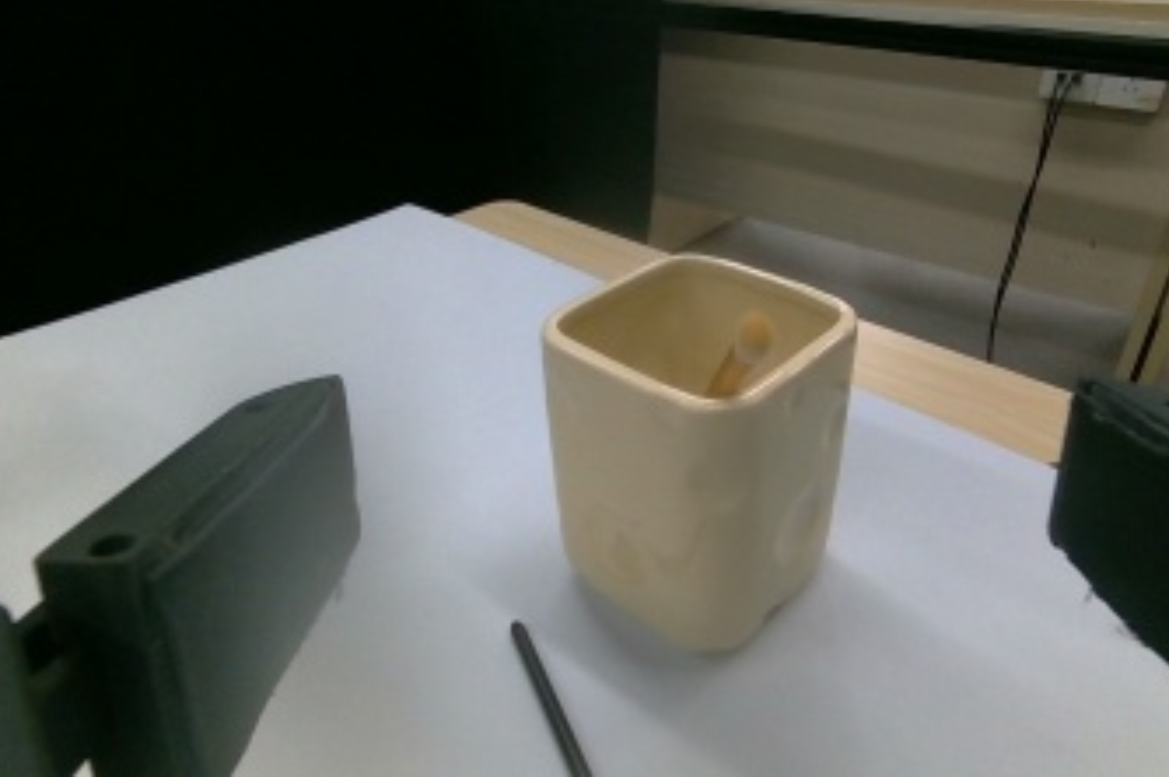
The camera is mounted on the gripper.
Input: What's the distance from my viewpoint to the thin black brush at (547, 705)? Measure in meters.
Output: 0.247 meters, roughly.
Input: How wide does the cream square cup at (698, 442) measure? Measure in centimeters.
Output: Probably around 9.9 centimeters.
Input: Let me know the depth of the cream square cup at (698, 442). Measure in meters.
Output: 0.208 meters or so.
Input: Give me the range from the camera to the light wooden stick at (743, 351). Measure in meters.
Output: I'd say 0.189 meters.
